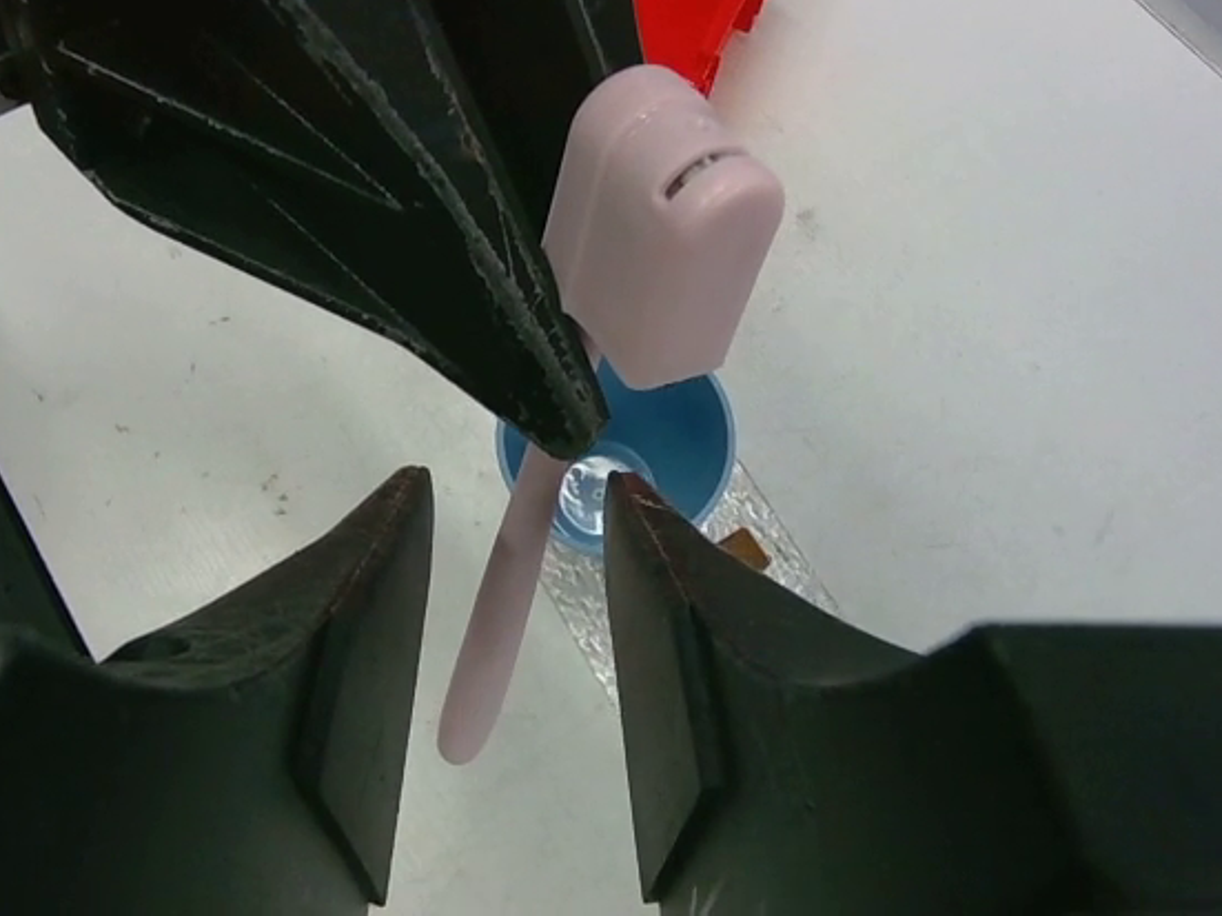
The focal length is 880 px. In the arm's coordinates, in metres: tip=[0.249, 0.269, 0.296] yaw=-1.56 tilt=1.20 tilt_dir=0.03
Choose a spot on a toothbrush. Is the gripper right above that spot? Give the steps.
Toothbrush: pixel (662, 222)
Where the gripper would land: (514, 490)
Gap right in the image: about 0.018 m
Gap up in the image: about 0.012 m
Image right, in the arm's axes = (cos(yaw), sin(yaw)) = (cos(-1.56), sin(-1.56)) = (0.011, -1.000)
Image up, in the arm's axes = (-sin(yaw), cos(yaw)) = (1.000, 0.011)
Move = gap right * image right + gap up * image up = 0.018 * (0.011, -1.000) + 0.012 * (1.000, 0.011) = (0.012, -0.018) m
Goal = tip + move = (0.249, 0.269) + (0.012, -0.018) = (0.261, 0.251) m
Distance to move = sqrt(0.012^2 + (-0.018)^2) = 0.022 m
Lined up (within 0.02 m)? 0.022 >= 0.02, so no
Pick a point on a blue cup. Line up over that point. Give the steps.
Blue cup: pixel (666, 433)
Where the gripper would land: (514, 490)
Gap right in the image: about 0.055 m
Gap up in the image: about 0.074 m
Image right, in the arm's axes = (cos(yaw), sin(yaw)) = (cos(-1.56), sin(-1.56)) = (0.011, -1.000)
Image up, in the arm's axes = (-sin(yaw), cos(yaw)) = (1.000, 0.011)
Move = gap right * image right + gap up * image up = 0.055 * (0.011, -1.000) + 0.074 * (1.000, 0.011) = (0.075, -0.054) m
Goal = tip + move = (0.249, 0.269) + (0.075, -0.054) = (0.324, 0.215) m
Distance to move = sqrt(0.075^2 + (-0.054)^2) = 0.092 m
Lined up before moving (within 0.02 m)? 0.092 >= 0.02, so no
